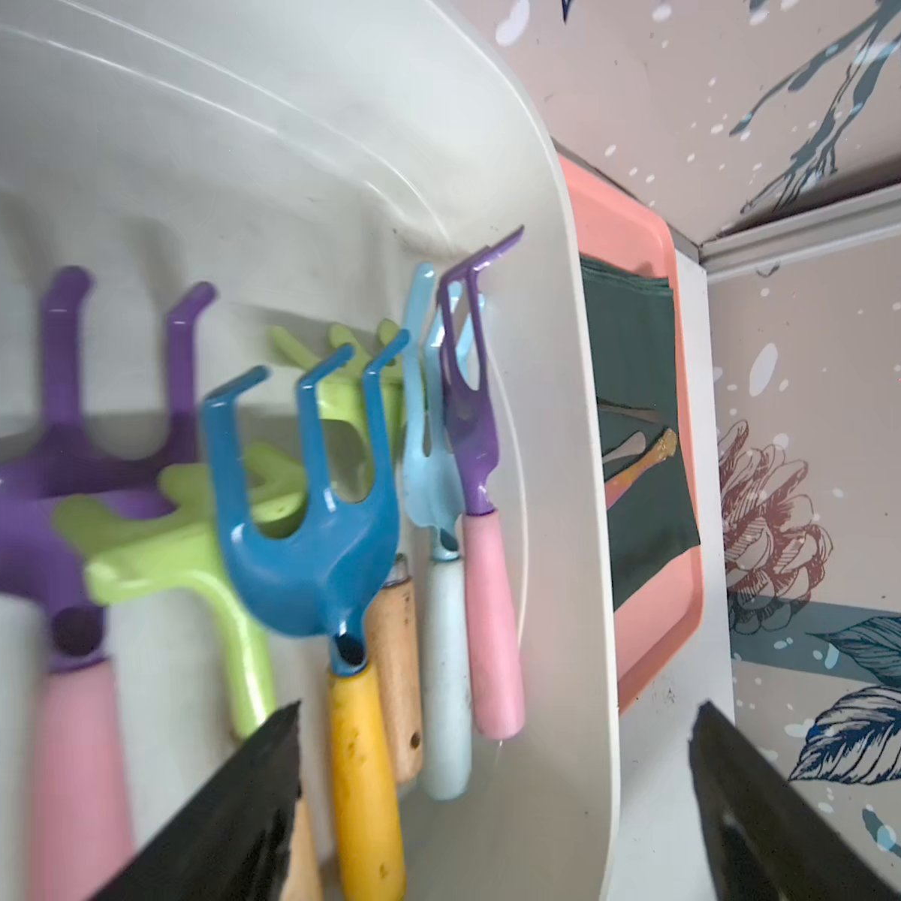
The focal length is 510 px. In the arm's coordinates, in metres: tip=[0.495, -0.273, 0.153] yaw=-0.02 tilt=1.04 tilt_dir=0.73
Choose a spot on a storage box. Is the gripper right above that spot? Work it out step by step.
Storage box: pixel (331, 116)
Spot straight below the gripper: (248, 648)
Offset right in the picture ~ 0.021 m
Offset up in the picture ~ 0.191 m
Picture right, in the arm's axes = (cos(yaw), sin(yaw)) = (cos(-0.02), sin(-0.02)) = (1.000, -0.020)
Picture up, in the arm's axes = (-sin(yaw), cos(yaw)) = (0.020, 1.000)
Move = offset right * picture right + offset up * picture up = 0.021 * (1.000, -0.020) + 0.191 * (0.020, 1.000) = (0.025, 0.191) m
Target = tip + move = (0.495, -0.273) + (0.025, 0.191) = (0.520, -0.082) m
Length of the move = sqrt(0.025**2 + 0.191**2) = 0.193 m
Lined up (within 0.02 m)? 0.193 >= 0.02, so no
